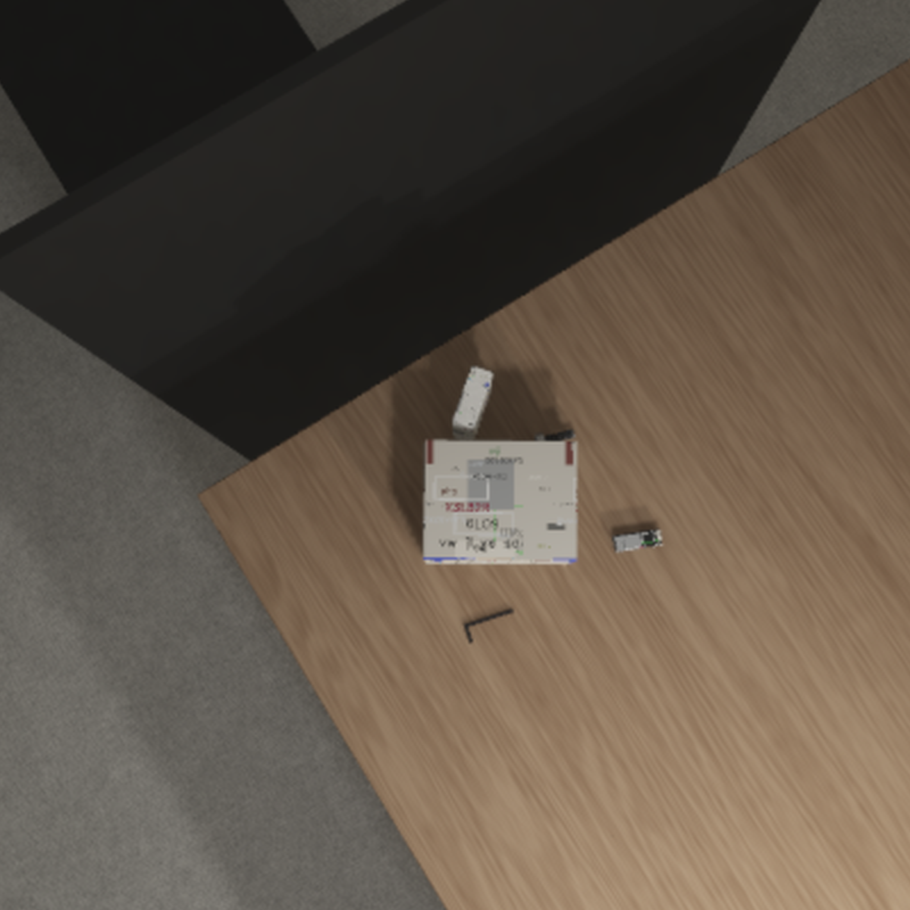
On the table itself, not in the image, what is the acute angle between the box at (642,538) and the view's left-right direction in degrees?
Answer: 8
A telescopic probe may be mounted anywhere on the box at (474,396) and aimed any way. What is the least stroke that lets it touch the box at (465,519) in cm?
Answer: 1.4
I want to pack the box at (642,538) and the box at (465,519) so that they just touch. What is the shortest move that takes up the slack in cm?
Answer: 5.3
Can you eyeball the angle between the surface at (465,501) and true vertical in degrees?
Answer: 90
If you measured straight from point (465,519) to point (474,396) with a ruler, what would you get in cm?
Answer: 13.3
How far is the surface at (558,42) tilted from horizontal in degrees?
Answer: 90
